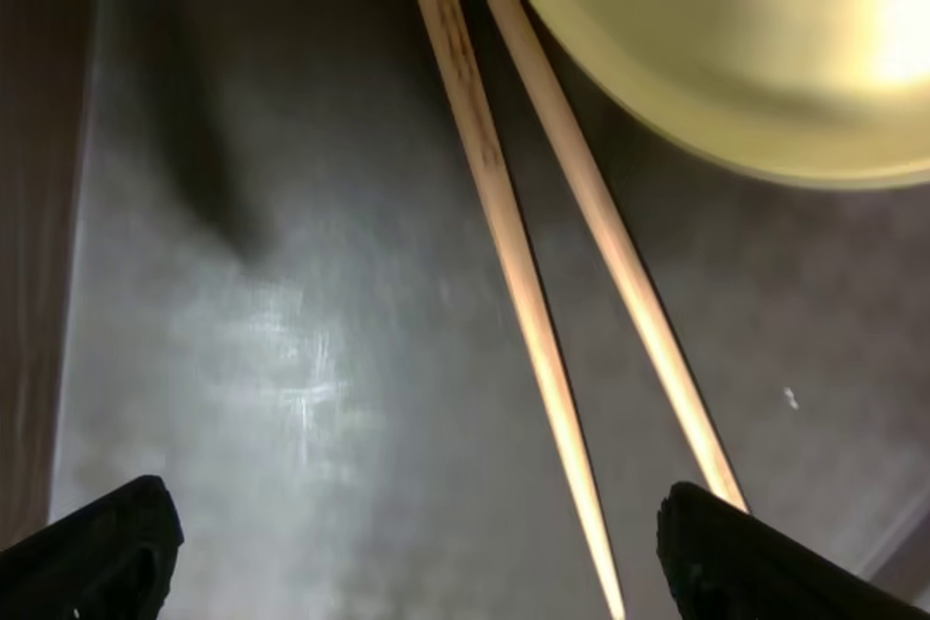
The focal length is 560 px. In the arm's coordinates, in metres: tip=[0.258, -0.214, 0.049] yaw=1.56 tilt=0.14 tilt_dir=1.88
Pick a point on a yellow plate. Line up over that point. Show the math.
Yellow plate: pixel (805, 88)
Where the gripper would land: (386, 351)
Offset right in the picture ≈ 0.097 m
Offset up in the picture ≈ 0.066 m
Picture right, in the arm's axes = (cos(yaw), sin(yaw)) = (cos(1.56), sin(1.56)) = (0.011, 1.000)
Picture up, in the arm's axes = (-sin(yaw), cos(yaw)) = (-1.000, 0.011)
Move = offset right · picture right + offset up · picture up = 0.097 · (0.011, 1.000) + 0.066 · (-1.000, 0.011) = (-0.065, 0.098) m
New position = tip + move = (0.258, -0.214) + (-0.065, 0.098) = (0.193, -0.116) m
Distance to move = √((-0.065)² + 0.098²) = 0.118 m
Lined up to begin with (within 0.02 m)? 0.118 ≥ 0.02, so no
